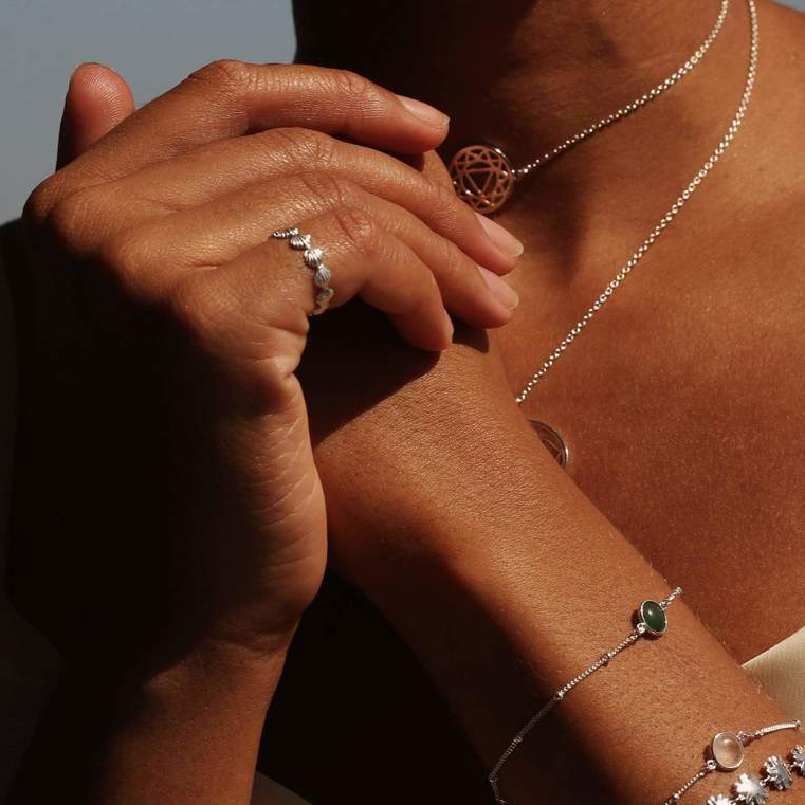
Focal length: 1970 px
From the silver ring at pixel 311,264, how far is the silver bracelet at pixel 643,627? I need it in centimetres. Approximately 10cm.
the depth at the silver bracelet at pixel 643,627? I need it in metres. Approximately 0.39m.
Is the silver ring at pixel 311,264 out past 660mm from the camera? No.
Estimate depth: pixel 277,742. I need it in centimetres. Approximately 44cm.
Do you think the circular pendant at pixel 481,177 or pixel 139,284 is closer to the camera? Pixel 139,284.
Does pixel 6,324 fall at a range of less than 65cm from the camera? Yes.
